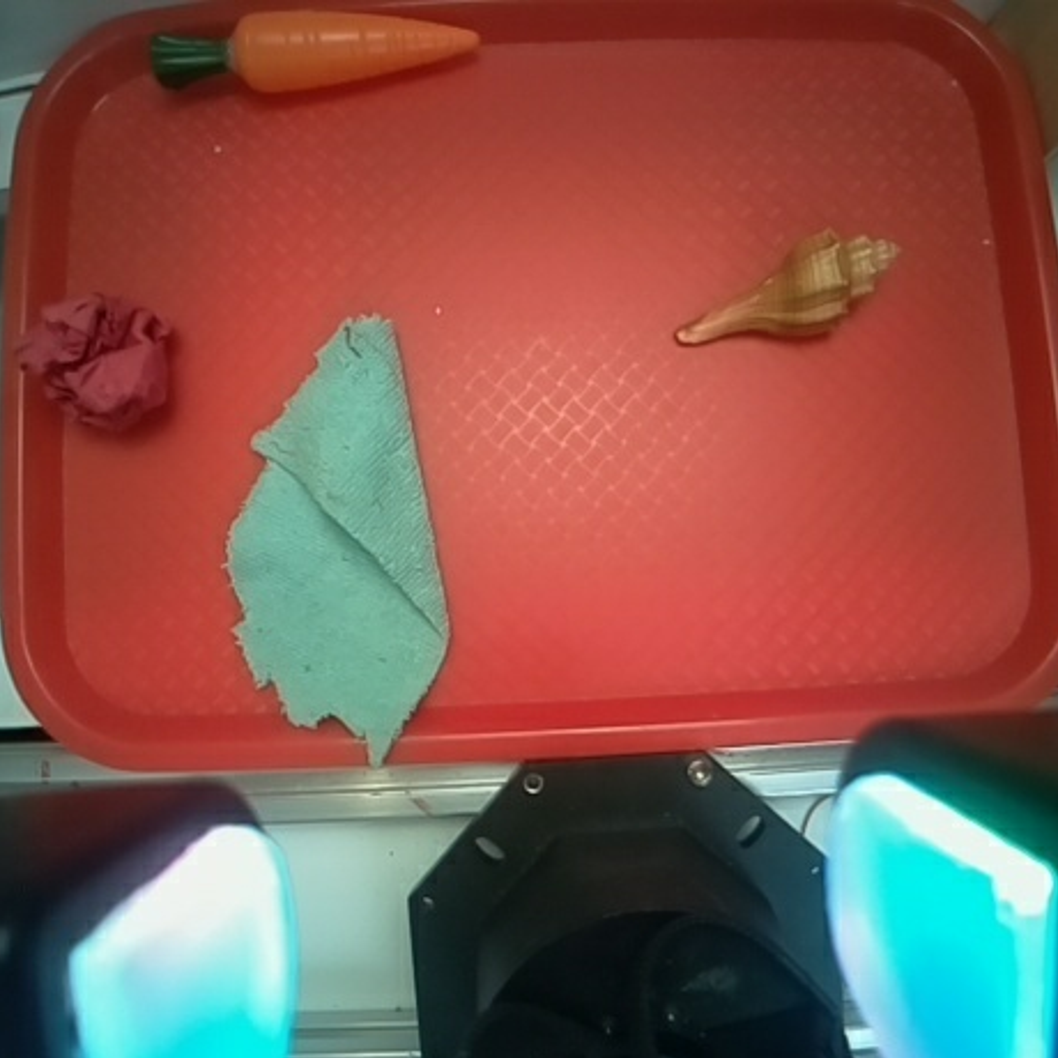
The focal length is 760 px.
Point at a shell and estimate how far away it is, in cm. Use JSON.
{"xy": [794, 290], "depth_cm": 27.7}
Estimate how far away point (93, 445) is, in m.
0.29
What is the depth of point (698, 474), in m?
0.29
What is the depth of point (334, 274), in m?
0.30
